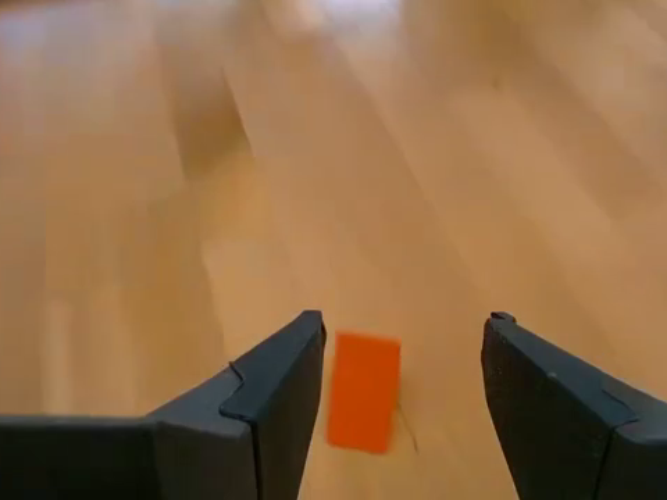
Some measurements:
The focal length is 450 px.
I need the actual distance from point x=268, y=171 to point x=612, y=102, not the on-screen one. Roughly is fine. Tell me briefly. It's about 0.25 m.
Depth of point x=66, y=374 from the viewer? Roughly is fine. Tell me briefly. I'd estimate 0.25 m.
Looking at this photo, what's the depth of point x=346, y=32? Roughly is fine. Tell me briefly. It's about 0.38 m away.
